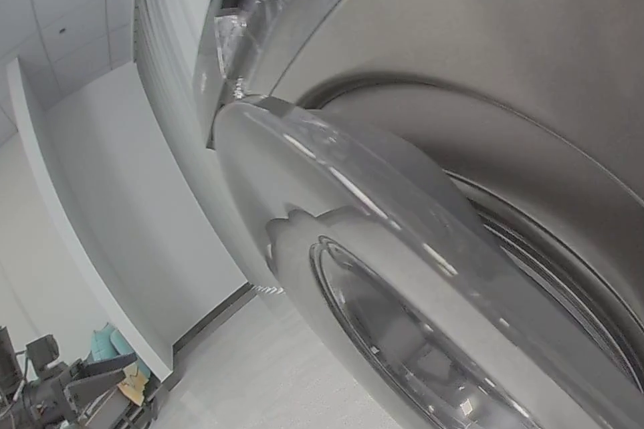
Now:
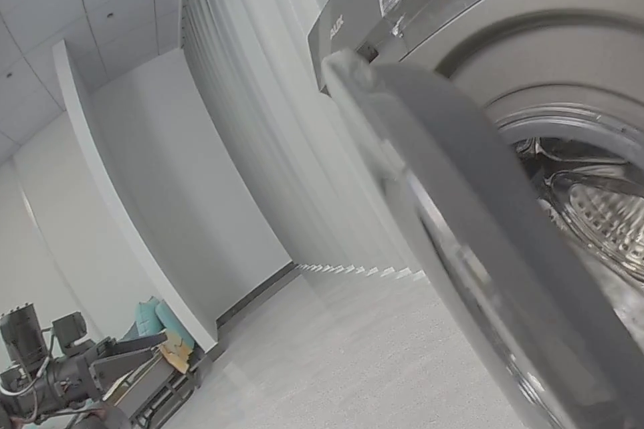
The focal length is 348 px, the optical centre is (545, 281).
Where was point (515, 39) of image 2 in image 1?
[339, 107]
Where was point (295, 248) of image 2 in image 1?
[250, 269]
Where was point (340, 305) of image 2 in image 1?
[292, 332]
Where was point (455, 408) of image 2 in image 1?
out of view
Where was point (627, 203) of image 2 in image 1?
hidden
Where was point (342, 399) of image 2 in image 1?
out of view
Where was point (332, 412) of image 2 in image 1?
out of view
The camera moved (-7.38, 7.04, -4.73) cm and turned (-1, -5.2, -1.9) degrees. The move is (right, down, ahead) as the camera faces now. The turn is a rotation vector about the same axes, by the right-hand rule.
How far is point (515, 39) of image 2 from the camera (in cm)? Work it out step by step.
Match in image 1: (339, 107)
Lens distortion: too large to triangulate
Depth by eye ≈ 21.7 cm
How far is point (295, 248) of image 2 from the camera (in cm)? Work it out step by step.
Match in image 1: (250, 269)
Lens distortion: too large to triangulate
Depth by eye ≈ 294.0 cm
